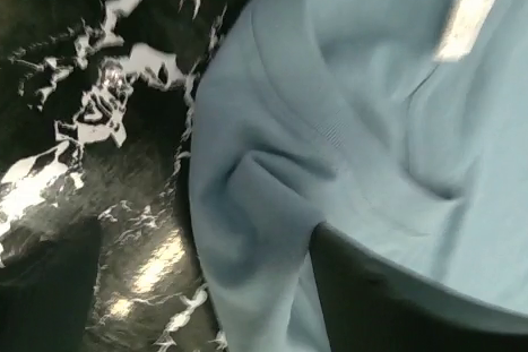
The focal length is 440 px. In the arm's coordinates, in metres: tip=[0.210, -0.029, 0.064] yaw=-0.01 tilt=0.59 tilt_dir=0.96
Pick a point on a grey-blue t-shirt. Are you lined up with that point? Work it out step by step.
Grey-blue t-shirt: pixel (334, 119)
Spot straight below the gripper: (161, 174)
Gap right in the picture ≈ 0.075 m
Gap up in the picture ≈ 0.025 m
Picture right, in the arm's axes = (cos(yaw), sin(yaw)) = (cos(-0.01), sin(-0.01)) = (1.000, -0.010)
Picture up, in the arm's axes = (-sin(yaw), cos(yaw)) = (0.010, 1.000)
Move = gap right × picture right + gap up × picture up = 0.075 × (1.000, -0.010) + 0.025 × (0.010, 1.000) = (0.075, 0.024) m
Target = tip + move = (0.210, -0.029) + (0.075, 0.024) = (0.285, -0.005) m
Length of the move = √(0.075² + 0.024²) = 0.079 m
Lined up (within 0.02 m)? 0.079 ≥ 0.02, so no
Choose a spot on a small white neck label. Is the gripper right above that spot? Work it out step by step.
Small white neck label: pixel (472, 8)
Spot straight below the gripper: (161, 174)
Gap right in the picture ≈ 0.161 m
Gap up in the picture ≈ 0.072 m
Picture right, in the arm's axes = (cos(yaw), sin(yaw)) = (cos(-0.01), sin(-0.01)) = (1.000, -0.010)
Picture up, in the arm's axes = (-sin(yaw), cos(yaw)) = (0.010, 1.000)
Move = gap right × picture right + gap up × picture up = 0.161 × (1.000, -0.010) + 0.072 × (0.010, 1.000) = (0.162, 0.070) m
Target = tip + move = (0.210, -0.029) + (0.162, 0.070) = (0.372, 0.041) m
Length of the move = √(0.162² + 0.070²) = 0.176 m
Lined up (within 0.02 m)? 0.176 ≥ 0.02, so no
